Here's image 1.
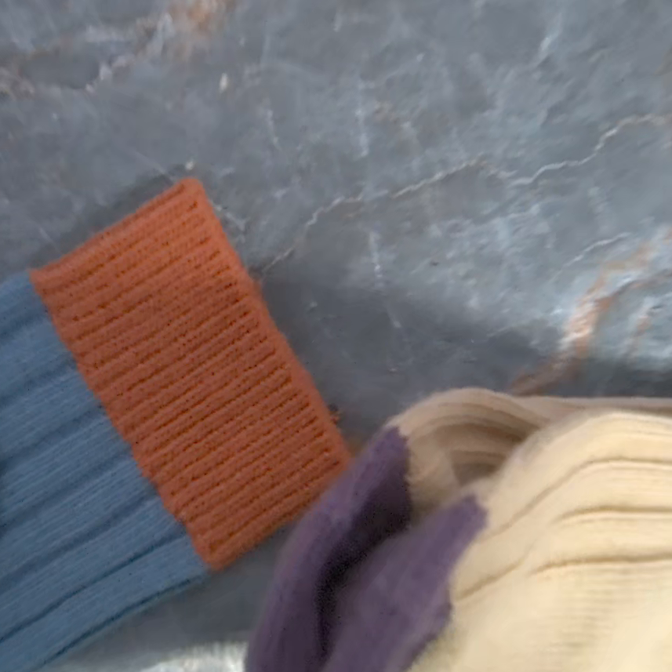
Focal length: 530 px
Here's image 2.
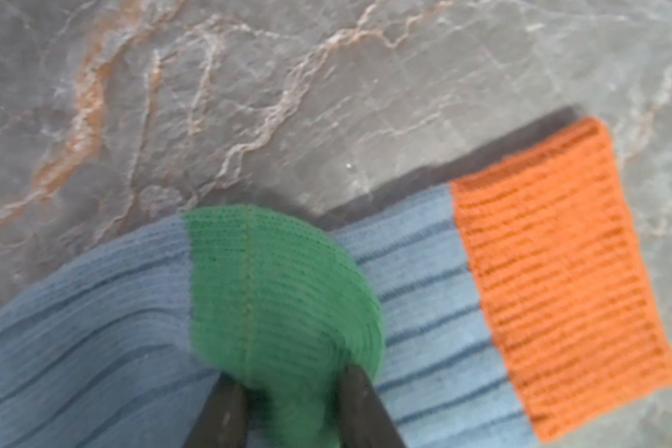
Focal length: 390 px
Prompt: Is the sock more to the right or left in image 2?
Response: Left

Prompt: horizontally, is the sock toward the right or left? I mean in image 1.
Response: Left

